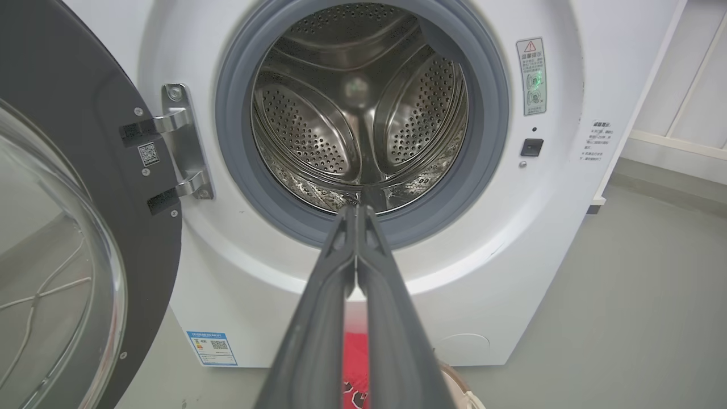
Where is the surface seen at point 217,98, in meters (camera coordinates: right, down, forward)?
(-0.160, -0.109, 0.308)

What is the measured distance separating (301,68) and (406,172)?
37.2 cm

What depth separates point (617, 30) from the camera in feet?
0.856

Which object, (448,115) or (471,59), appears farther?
(448,115)

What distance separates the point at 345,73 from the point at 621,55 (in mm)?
497

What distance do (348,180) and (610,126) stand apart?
0.580 m

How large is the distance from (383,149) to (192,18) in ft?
1.733

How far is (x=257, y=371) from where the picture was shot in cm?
56.2

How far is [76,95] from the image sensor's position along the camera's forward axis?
209 mm

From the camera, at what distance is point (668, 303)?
0.717m

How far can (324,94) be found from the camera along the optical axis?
663 millimetres

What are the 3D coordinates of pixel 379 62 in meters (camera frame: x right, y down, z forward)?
(0.039, -0.304, 0.633)

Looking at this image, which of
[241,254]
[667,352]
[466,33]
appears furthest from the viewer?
[667,352]

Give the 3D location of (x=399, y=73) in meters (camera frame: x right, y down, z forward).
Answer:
(0.087, -0.286, 0.649)

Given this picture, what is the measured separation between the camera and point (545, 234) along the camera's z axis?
1.263 ft

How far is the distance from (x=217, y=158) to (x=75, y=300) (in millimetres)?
193

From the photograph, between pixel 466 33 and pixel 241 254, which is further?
pixel 241 254

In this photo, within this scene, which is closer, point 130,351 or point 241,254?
point 130,351

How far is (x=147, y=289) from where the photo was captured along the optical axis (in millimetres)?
298

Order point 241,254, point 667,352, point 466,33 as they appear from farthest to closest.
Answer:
point 667,352
point 241,254
point 466,33

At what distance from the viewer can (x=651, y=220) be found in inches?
41.46

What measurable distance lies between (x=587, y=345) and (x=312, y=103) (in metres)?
0.859

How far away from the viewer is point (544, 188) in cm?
35.9
